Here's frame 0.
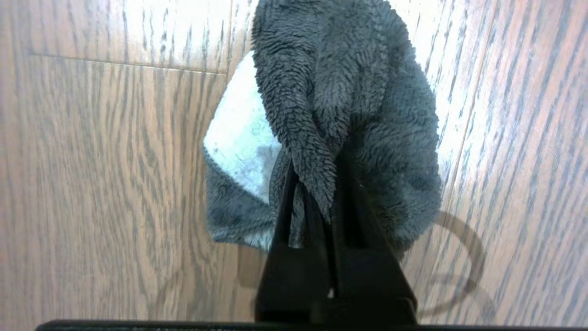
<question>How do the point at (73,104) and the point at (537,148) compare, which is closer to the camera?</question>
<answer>the point at (537,148)</answer>
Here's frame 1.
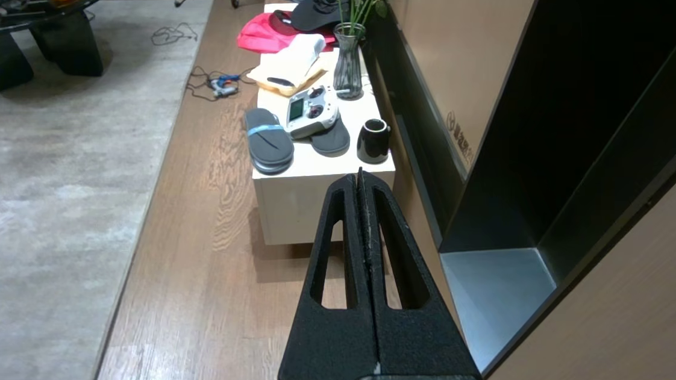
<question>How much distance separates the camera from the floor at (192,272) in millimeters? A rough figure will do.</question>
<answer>around 1259mm</answer>
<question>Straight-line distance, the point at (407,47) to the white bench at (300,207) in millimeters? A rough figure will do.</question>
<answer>around 539mm</answer>
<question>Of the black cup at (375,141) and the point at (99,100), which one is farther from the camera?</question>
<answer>the point at (99,100)</answer>
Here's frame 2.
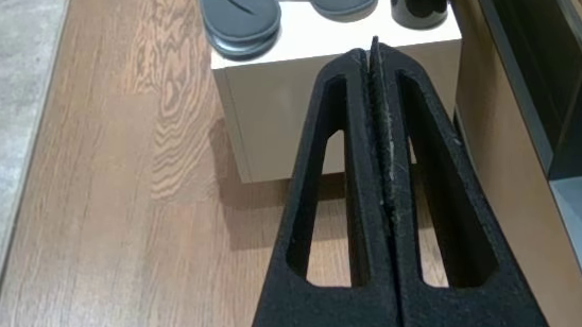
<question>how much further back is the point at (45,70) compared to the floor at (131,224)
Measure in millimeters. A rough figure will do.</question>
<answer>around 281mm</answer>
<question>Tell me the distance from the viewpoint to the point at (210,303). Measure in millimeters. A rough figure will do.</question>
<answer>around 1233mm</answer>
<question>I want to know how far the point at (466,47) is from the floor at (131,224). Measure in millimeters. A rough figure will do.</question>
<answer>around 718mm</answer>
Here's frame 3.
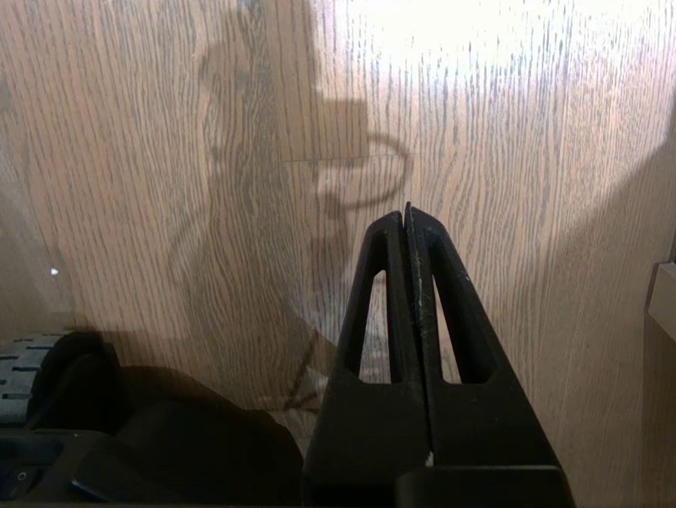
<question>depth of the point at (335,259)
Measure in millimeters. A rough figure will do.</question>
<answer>around 497mm</answer>
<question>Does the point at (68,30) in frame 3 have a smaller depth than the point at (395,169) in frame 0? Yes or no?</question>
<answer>no</answer>
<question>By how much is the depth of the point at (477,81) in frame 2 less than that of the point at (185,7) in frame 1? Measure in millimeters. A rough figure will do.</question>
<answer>1531mm</answer>
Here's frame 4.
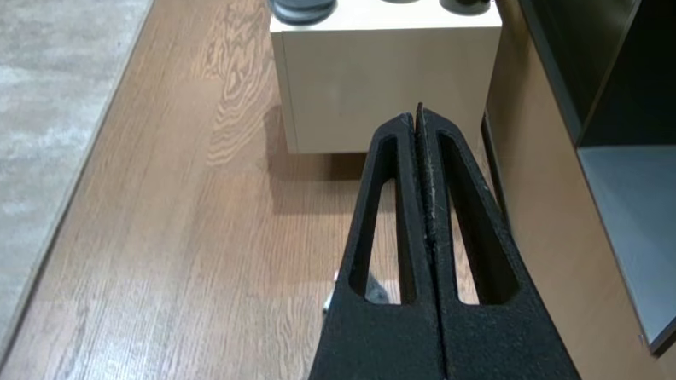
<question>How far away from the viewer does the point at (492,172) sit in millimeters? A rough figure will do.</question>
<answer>around 1173mm</answer>
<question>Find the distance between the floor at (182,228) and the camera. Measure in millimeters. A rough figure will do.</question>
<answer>around 1127mm</answer>
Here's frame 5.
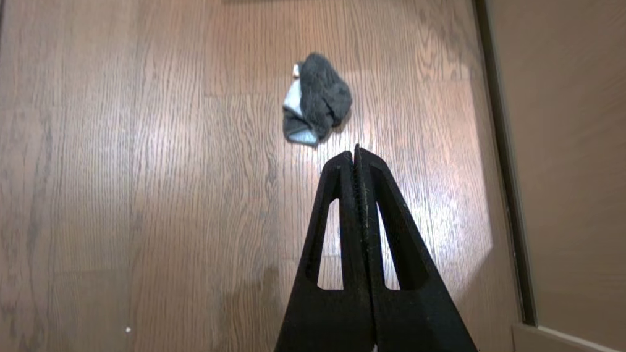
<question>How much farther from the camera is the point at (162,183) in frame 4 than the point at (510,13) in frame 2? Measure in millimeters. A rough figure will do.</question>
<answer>171mm</answer>
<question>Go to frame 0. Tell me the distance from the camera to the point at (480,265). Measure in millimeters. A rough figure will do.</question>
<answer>around 165mm</answer>
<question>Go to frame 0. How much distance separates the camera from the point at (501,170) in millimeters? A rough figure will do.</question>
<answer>around 154mm</answer>
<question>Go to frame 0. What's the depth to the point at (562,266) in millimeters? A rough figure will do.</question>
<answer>around 159mm</answer>
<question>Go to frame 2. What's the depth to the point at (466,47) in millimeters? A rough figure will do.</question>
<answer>around 1198mm</answer>
